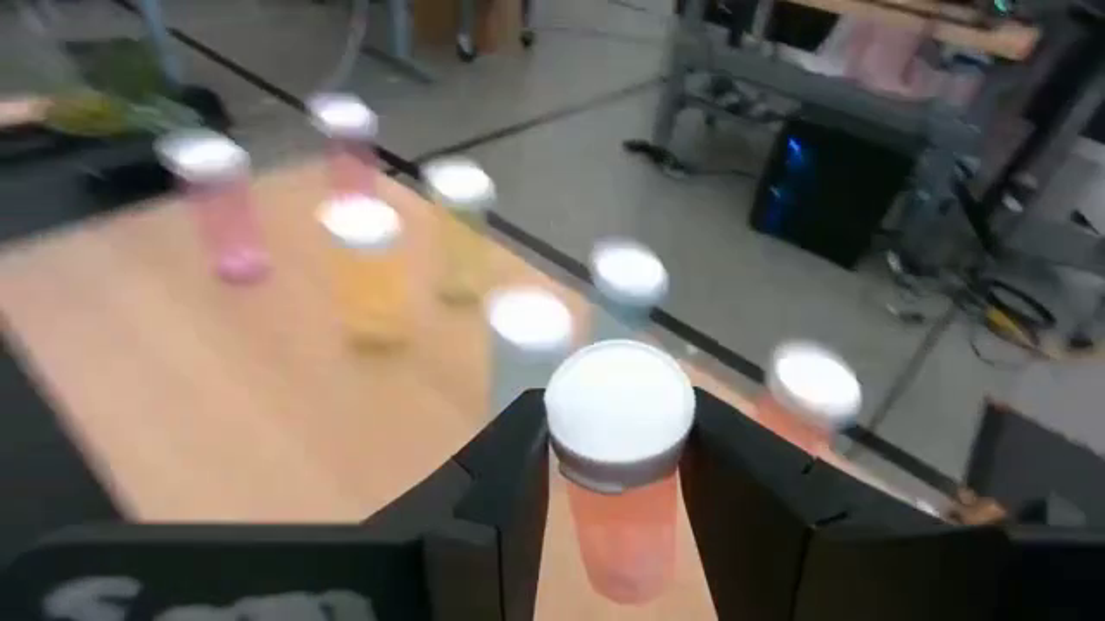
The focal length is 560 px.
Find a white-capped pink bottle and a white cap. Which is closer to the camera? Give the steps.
White-capped pink bottle: pixel (618, 394), depth ≈ 9.3 cm
White cap: pixel (812, 378), depth ≈ 17.9 cm
Compare the depths: 9.3 < 17.9
Closer: white-capped pink bottle
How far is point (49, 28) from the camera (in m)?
2.925
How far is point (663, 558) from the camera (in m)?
0.118
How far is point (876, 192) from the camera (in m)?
2.024
